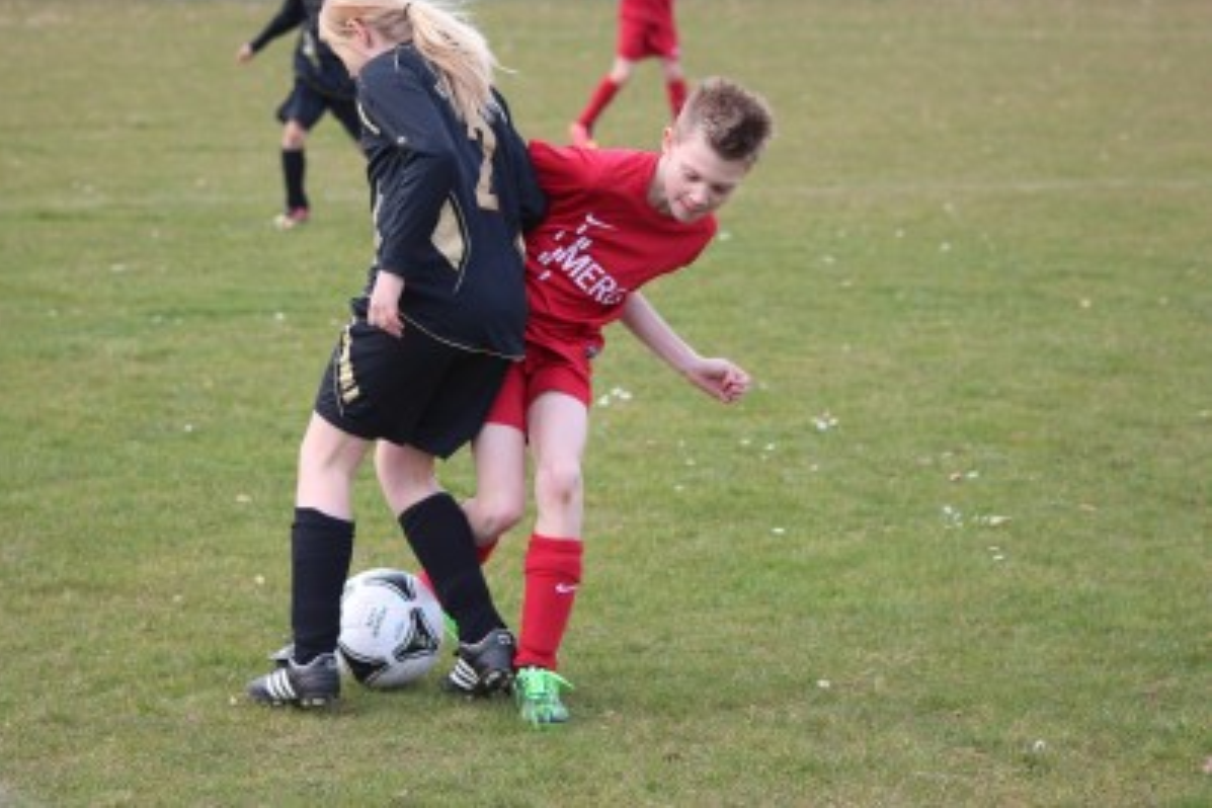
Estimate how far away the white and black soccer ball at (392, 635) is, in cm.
1104.7
